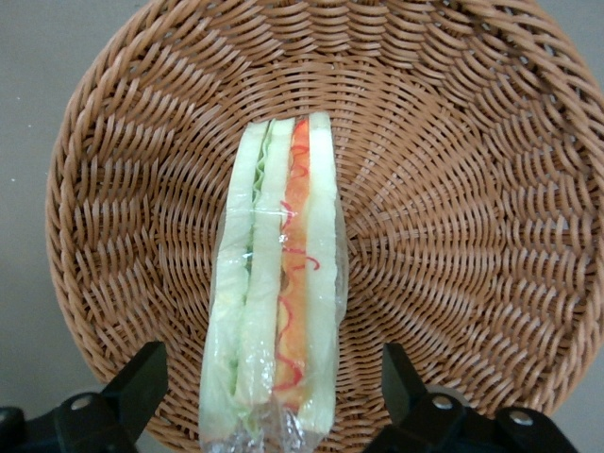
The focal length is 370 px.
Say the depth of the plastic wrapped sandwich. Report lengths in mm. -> 126 millimetres.
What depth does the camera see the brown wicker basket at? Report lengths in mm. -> 207 millimetres.
